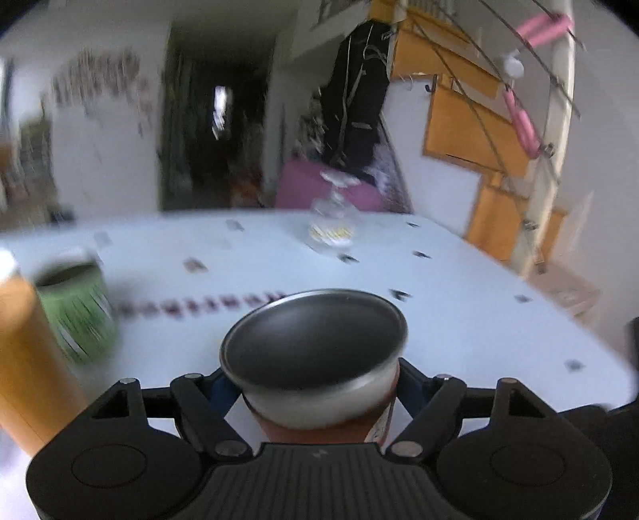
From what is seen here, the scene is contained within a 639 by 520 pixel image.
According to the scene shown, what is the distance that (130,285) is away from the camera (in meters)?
0.30

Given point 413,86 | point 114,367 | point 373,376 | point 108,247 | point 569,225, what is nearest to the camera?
point 373,376

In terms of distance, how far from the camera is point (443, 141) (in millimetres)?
695

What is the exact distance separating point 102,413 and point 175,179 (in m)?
3.96

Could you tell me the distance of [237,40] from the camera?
7.262ft

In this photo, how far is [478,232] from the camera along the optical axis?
24.06 inches

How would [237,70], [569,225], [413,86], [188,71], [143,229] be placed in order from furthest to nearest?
1. [237,70]
2. [188,71]
3. [569,225]
4. [413,86]
5. [143,229]

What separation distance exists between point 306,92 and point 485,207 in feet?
7.04

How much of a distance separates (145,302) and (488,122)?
921 millimetres

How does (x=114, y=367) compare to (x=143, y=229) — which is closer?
(x=114, y=367)

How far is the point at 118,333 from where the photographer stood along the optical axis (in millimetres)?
227

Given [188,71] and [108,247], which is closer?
[108,247]

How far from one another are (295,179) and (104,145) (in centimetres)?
199.7

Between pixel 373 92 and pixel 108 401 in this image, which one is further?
pixel 373 92

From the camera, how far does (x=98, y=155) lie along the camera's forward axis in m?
1.84

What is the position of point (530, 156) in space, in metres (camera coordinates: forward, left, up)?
(0.468, -0.449, 0.286)

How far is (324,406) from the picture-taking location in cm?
10.0

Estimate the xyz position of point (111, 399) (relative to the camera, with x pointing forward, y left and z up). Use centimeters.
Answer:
(7.6, 6.8, -3.6)

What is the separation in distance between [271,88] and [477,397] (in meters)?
2.79

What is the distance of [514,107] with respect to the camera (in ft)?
1.40

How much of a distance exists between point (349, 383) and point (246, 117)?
4435 mm

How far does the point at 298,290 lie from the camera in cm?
34.8

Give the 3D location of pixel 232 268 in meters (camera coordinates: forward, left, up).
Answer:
(0.373, 0.112, 0.029)
